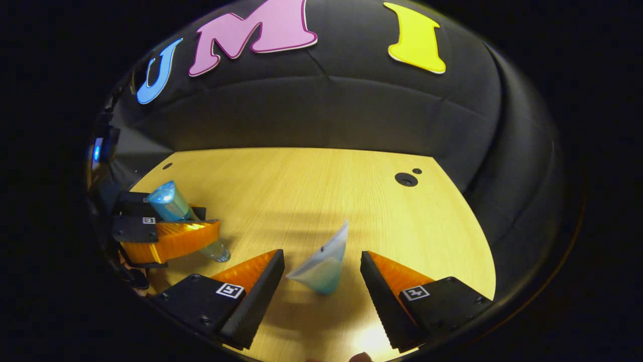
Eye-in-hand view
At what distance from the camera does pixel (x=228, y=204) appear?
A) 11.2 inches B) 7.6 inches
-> A
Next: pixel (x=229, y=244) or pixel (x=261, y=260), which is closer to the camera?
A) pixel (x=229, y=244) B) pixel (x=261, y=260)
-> B
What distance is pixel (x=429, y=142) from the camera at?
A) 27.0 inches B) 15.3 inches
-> B
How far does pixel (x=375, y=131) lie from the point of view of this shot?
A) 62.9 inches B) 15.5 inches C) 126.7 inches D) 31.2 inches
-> B
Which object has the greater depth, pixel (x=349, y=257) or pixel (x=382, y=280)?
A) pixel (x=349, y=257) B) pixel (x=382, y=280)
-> A
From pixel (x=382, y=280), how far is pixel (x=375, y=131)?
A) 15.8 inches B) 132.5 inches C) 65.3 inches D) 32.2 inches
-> A
